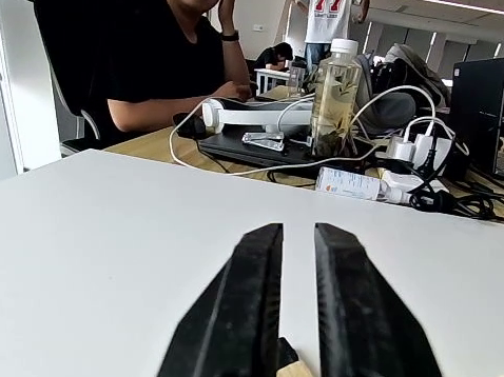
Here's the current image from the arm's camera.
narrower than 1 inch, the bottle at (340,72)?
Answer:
no
